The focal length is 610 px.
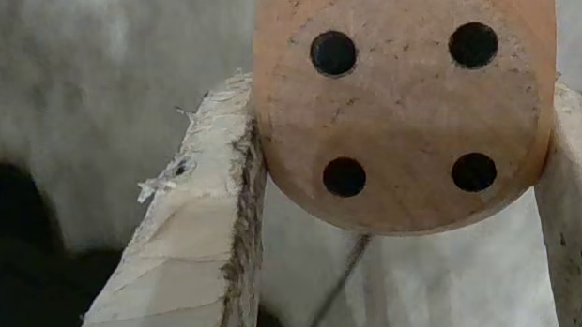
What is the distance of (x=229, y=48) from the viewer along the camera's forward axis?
482mm

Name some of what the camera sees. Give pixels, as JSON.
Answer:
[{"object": "tan die", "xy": [405, 81]}]

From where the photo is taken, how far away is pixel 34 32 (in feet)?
1.631

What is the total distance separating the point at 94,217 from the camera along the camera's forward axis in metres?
0.557

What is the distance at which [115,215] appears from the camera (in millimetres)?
553

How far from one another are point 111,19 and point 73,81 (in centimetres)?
6.4

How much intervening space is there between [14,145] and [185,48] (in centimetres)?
17.8

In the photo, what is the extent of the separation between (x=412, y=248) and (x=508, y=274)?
3.53 inches

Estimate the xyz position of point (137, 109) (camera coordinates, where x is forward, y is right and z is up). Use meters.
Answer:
(0.512, -0.125, 0.046)

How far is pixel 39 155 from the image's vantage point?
54.0 cm

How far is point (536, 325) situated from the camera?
1.788 feet

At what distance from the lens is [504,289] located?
0.534 metres

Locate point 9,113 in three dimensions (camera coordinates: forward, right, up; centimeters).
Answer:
(52.8, -23.4, 4.3)

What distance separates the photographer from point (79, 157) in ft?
1.757
